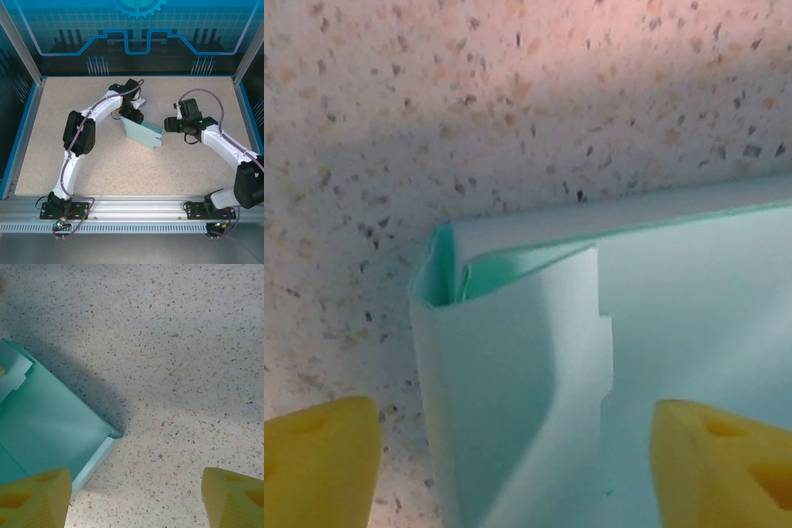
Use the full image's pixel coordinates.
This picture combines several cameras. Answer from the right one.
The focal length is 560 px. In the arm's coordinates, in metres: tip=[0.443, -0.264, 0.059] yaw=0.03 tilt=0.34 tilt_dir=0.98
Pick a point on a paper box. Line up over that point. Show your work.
Paper box: pixel (737, 307)
Where the gripper would land: (478, 328)
Gap right in the image ≈ 0.068 m
Gap up in the image ≈ 0.001 m
Image right, in the arm's axes = (cos(yaw), sin(yaw)) = (cos(0.03), sin(0.03)) = (1.000, 0.030)
Image up, in the arm's axes = (-sin(yaw), cos(yaw)) = (-0.030, 1.000)
Move = gap right * image right + gap up * image up = 0.068 * (1.000, 0.030) + 0.001 * (-0.030, 1.000) = (0.068, 0.003) m
Goal = tip + move = (0.443, -0.264) + (0.068, 0.003) = (0.511, -0.261) m
Distance to move = sqrt(0.068^2 + 0.003^2) = 0.068 m
Lined up before moving (within 0.02 m)? 0.068 >= 0.02, so no
